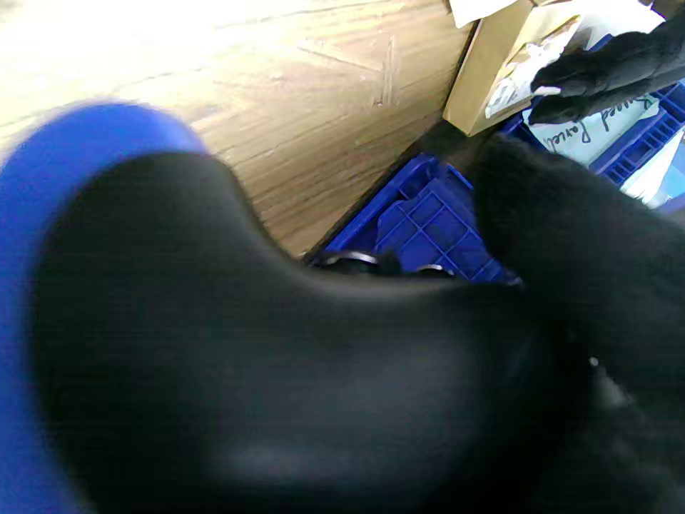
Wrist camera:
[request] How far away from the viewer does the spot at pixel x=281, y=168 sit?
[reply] 24.6 cm.
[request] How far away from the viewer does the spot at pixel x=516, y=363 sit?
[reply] 5.8 cm.
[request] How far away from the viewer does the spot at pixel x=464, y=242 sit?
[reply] 29.9 cm.
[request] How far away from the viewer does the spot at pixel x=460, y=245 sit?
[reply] 29.9 cm.
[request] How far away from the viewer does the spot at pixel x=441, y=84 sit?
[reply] 28.8 cm.
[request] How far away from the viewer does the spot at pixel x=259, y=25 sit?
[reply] 16.5 cm.
